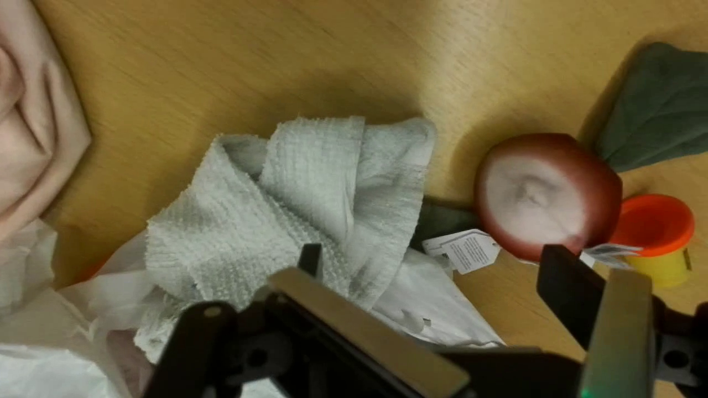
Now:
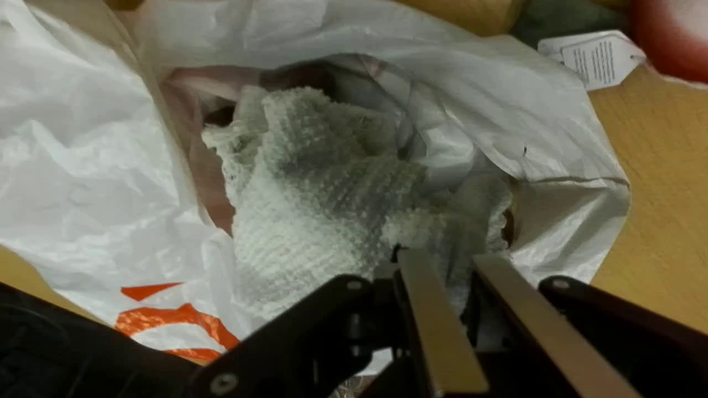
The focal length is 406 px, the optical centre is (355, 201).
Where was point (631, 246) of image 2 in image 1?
hidden
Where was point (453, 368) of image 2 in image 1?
on the gripper
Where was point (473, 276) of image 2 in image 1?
on the gripper
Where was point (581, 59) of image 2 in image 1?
[458, 250]
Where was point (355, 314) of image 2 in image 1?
on the gripper
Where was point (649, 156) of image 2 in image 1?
hidden
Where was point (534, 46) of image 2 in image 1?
[420, 246]
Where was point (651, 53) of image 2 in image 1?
[504, 246]
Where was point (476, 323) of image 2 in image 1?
on the gripper
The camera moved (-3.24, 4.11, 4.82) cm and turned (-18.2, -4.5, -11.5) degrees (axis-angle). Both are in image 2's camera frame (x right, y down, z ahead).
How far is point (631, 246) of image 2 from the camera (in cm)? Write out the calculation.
Match in image 1: hidden, so can't triangulate
Depth ≈ 35.3 cm
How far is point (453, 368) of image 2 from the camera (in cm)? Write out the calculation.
Match in image 1: it moves with the camera, so can't triangulate
Depth ≈ 7.7 cm
